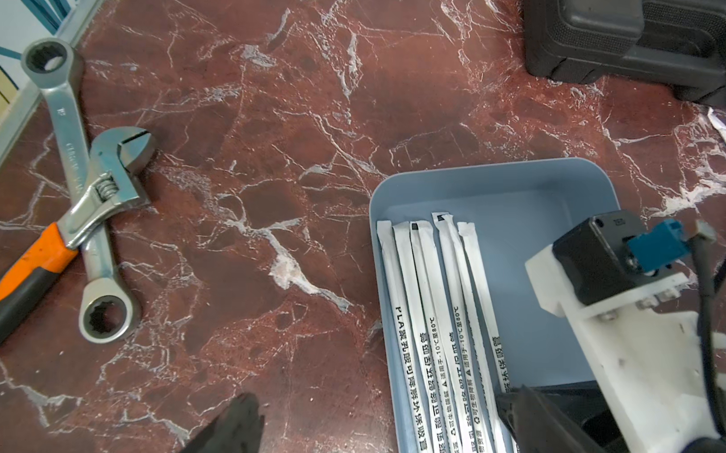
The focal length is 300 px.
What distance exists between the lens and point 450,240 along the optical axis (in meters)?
0.230

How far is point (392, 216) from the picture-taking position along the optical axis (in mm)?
240

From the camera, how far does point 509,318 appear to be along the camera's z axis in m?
0.220

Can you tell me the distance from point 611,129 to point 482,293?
205 millimetres

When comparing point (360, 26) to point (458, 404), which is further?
point (360, 26)

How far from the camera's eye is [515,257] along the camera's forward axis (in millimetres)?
233

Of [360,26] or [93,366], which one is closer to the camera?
[93,366]

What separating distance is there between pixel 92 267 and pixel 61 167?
0.276 feet

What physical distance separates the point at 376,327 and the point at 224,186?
0.157 metres

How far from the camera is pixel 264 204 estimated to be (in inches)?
9.63

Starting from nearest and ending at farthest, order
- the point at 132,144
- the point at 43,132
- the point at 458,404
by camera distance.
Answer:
the point at 458,404, the point at 132,144, the point at 43,132

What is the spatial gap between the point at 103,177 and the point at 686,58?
47.4cm

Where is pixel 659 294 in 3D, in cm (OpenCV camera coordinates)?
(11.9, 2.5, 11.0)

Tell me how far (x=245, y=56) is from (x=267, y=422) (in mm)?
277

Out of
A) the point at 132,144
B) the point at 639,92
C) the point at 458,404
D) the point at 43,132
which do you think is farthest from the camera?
the point at 639,92

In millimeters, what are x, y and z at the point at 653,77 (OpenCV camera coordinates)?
(267, -128, 257)

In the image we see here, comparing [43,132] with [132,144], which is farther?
[43,132]

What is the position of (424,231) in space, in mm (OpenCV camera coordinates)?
(48, 4, 229)

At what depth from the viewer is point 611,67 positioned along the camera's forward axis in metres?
0.251

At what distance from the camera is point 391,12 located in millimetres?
296

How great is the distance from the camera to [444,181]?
0.221 meters

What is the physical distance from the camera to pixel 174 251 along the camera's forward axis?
0.234m

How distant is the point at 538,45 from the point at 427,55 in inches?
3.86
